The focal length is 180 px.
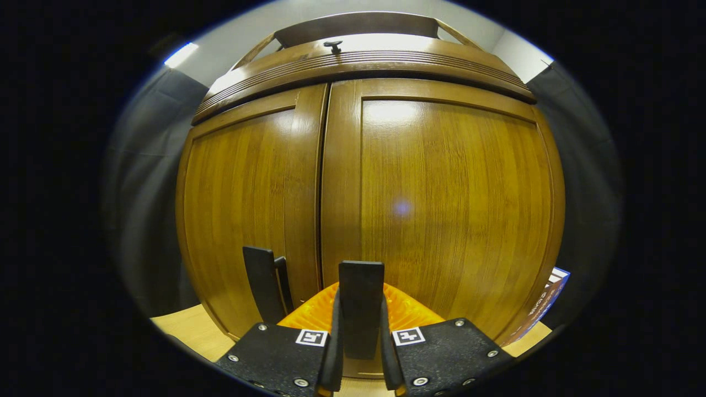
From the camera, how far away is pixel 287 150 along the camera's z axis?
162mm

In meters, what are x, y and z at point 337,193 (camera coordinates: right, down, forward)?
(-0.015, -0.009, 0.152)

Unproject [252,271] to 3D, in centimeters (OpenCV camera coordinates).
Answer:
(-9.2, 7.0, 12.8)

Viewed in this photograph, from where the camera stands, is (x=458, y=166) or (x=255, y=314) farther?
(x=255, y=314)

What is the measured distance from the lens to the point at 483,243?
128mm

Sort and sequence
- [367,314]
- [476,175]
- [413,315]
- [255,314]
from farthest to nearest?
1. [255,314]
2. [476,175]
3. [367,314]
4. [413,315]

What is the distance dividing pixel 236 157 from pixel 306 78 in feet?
0.459

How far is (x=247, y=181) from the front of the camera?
17.0 centimetres

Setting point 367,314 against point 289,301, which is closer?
point 367,314

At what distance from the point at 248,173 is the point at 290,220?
0.082 metres

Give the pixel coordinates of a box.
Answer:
(543, 300)

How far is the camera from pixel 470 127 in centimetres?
12.8

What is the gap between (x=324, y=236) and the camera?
151 millimetres

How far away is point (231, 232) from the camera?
6.80 inches

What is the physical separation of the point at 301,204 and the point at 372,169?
0.073m

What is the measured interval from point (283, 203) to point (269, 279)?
0.082 m

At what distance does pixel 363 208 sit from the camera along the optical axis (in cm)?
14.8

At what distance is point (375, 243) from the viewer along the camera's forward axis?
146mm
